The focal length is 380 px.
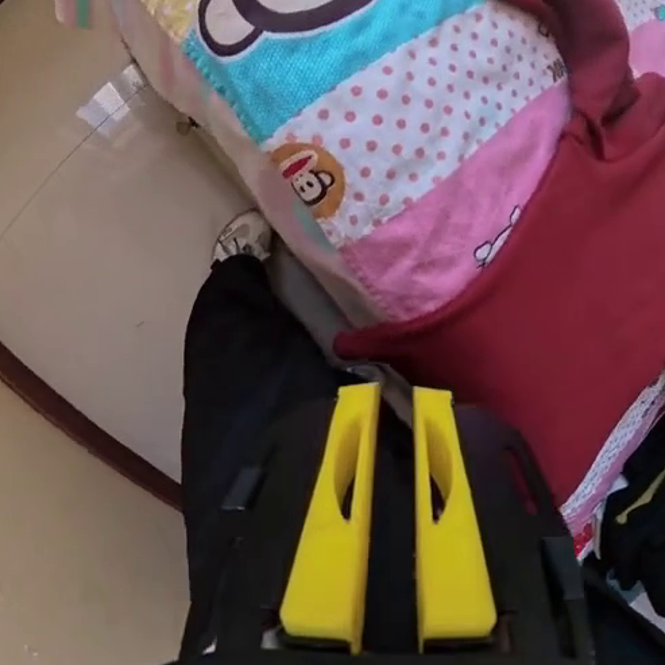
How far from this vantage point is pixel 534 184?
335 mm

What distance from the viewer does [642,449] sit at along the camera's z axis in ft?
1.999

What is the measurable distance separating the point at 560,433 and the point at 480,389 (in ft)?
0.544

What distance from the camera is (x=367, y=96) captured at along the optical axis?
26.6 cm

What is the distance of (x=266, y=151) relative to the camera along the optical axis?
0.978 feet

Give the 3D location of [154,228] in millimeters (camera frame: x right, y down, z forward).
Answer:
(-387, -231, 783)

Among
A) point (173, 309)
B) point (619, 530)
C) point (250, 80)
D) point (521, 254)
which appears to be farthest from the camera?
point (173, 309)

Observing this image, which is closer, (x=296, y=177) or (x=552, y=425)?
(x=296, y=177)

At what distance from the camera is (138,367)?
0.858 meters

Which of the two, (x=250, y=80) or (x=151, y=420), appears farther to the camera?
(x=151, y=420)

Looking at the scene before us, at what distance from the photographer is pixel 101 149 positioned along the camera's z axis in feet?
2.297

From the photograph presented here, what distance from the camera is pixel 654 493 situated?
53.7 cm

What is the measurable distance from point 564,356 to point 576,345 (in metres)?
0.023

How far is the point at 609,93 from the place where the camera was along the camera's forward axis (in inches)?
12.22

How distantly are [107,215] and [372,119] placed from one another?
0.703 m

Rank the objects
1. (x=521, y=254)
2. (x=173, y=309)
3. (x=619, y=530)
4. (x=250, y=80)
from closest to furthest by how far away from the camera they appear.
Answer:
(x=250, y=80) → (x=521, y=254) → (x=619, y=530) → (x=173, y=309)

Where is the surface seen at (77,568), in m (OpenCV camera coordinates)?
(-0.488, 0.395, 0.529)

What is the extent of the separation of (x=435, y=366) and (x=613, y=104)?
1.222 feet

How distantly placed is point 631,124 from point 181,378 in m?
0.978

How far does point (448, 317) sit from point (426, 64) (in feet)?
0.744

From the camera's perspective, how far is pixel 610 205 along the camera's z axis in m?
0.354

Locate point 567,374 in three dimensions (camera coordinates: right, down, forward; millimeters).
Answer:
(285, 44, 406)
